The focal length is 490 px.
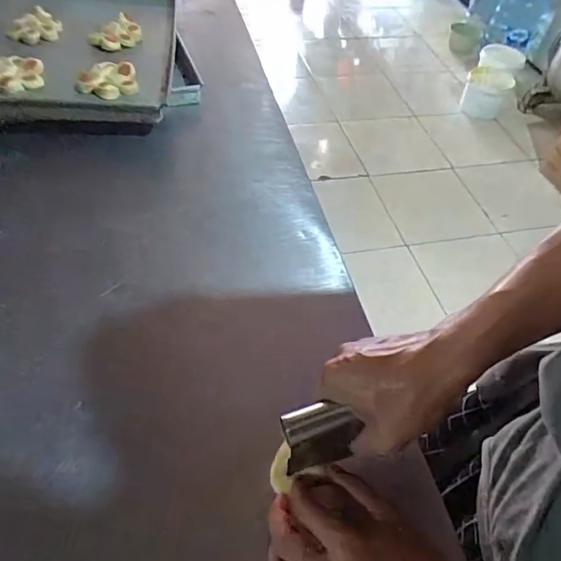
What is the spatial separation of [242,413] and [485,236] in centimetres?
168.4

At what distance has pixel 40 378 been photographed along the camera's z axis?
453mm

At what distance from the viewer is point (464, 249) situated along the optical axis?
1.88 meters

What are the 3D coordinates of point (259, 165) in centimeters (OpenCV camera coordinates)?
(-2.9, -16.0, 68.2)

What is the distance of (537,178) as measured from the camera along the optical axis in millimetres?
2186

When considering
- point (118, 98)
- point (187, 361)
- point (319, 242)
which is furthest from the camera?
point (118, 98)

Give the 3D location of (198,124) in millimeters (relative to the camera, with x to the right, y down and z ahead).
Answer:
(-119, -227, 720)

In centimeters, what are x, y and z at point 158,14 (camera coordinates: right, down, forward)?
(-22.8, -49.8, 92.2)

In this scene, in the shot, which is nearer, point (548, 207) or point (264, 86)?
point (264, 86)

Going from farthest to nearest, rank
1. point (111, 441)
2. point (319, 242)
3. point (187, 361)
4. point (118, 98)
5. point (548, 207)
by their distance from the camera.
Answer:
point (548, 207)
point (118, 98)
point (319, 242)
point (187, 361)
point (111, 441)

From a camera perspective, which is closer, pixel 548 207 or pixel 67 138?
pixel 67 138

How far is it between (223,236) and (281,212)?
0.09 meters

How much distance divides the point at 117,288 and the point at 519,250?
177.6 centimetres

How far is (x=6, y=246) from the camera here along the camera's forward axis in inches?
19.99

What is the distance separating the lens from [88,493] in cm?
42.0

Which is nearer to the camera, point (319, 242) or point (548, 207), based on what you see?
point (319, 242)

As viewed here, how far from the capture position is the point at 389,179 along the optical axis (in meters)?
2.05

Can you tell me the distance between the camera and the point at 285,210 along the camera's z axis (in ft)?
2.08

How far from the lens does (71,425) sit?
0.44 m

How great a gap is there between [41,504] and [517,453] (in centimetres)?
38.5

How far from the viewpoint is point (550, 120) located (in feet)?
8.12

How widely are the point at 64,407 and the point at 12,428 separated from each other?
43 mm

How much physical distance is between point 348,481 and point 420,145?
2040 mm
